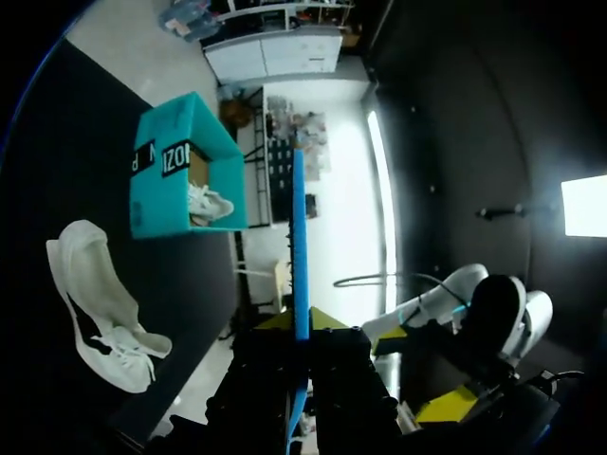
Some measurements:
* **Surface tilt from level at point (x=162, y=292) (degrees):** 0
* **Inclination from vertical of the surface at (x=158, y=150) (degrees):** 2
